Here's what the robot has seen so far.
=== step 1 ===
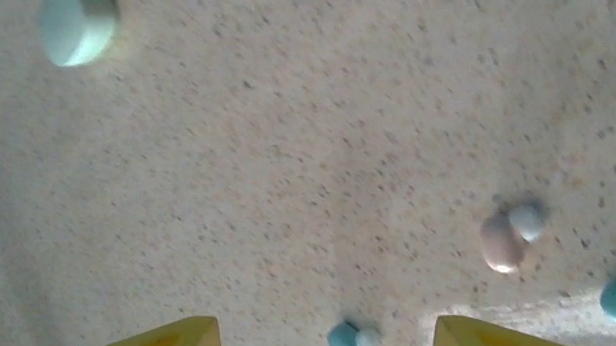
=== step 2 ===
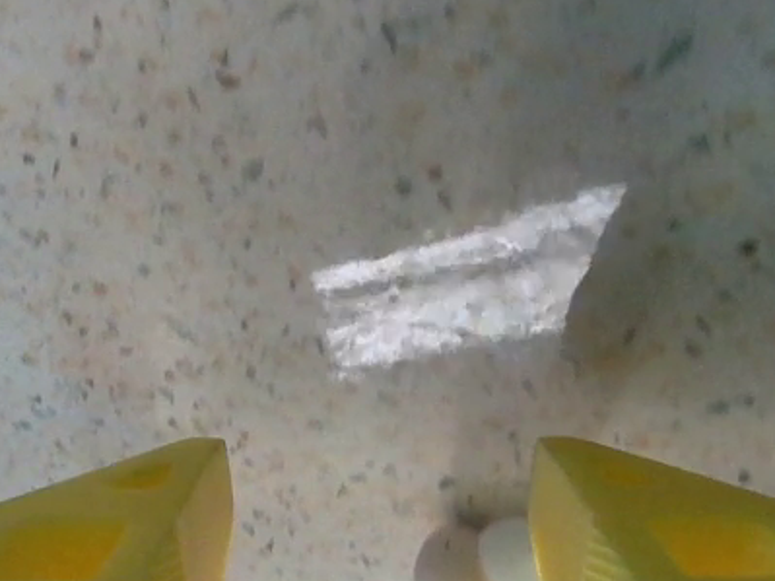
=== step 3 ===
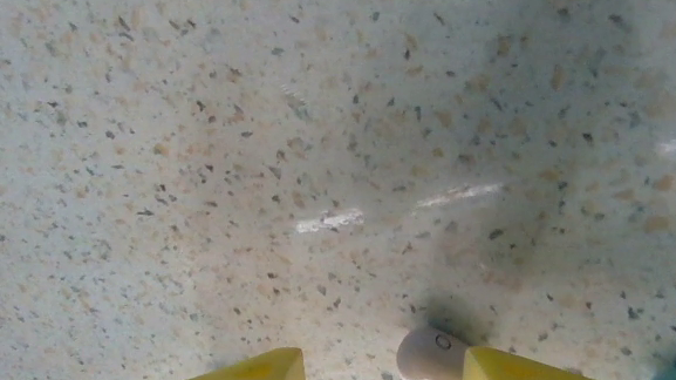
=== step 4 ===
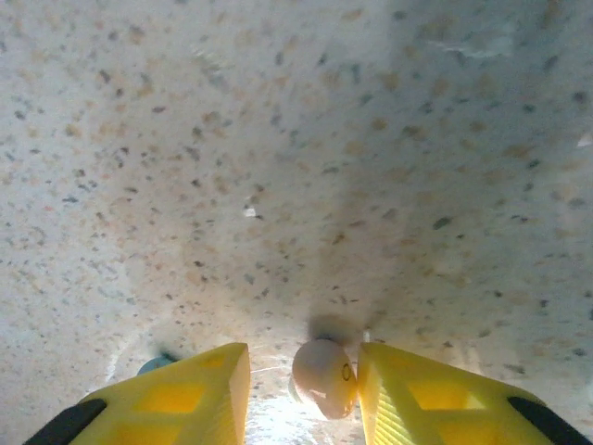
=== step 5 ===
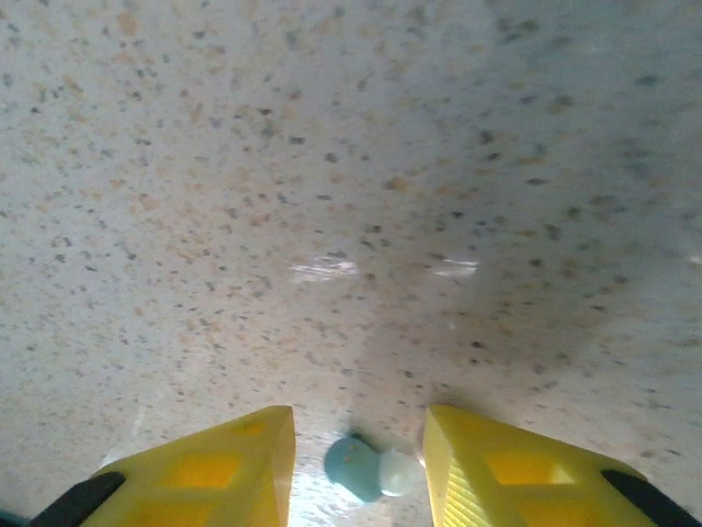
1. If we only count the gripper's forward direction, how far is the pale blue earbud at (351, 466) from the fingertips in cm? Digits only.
2.0
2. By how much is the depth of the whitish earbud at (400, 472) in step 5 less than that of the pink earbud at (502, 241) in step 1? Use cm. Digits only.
5.7
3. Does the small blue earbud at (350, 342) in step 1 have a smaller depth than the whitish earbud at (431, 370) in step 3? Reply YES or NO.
NO
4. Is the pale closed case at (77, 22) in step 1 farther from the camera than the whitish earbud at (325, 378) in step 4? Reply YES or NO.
YES
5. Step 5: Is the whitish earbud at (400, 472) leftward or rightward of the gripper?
right
